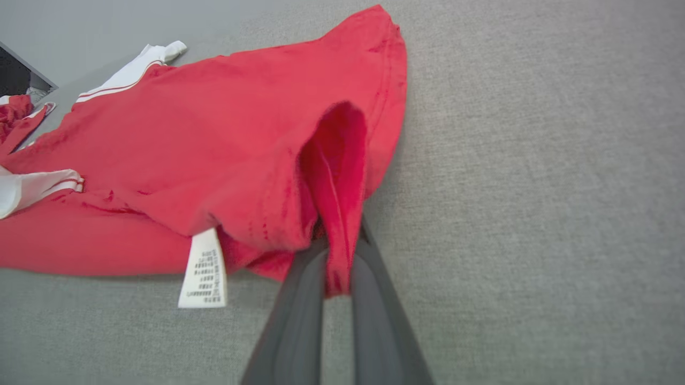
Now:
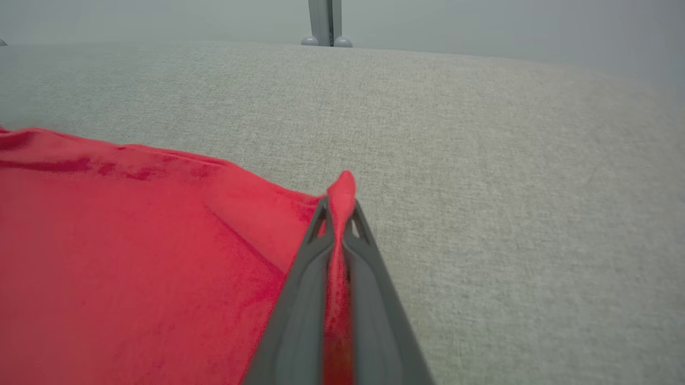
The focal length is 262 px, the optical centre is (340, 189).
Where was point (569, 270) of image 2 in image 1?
[504, 24]
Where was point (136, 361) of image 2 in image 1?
[248, 126]
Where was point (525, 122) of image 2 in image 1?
out of view
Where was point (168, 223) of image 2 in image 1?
[246, 80]
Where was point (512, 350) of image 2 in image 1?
[464, 65]
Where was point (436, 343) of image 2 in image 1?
[415, 75]
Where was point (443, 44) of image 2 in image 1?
out of view
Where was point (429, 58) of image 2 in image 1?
out of view
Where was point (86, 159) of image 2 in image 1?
[188, 72]
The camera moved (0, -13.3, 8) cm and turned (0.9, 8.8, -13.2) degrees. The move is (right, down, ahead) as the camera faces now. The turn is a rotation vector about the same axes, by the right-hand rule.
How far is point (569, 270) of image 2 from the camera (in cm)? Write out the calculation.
Same point in image 1: (504, 24)
Lens distortion: too large to triangulate
Depth ~ 12.7 cm
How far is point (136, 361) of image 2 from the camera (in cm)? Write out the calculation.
Same point in image 1: (248, 126)
Lens distortion: too large to triangulate
Depth ~ 10.3 cm
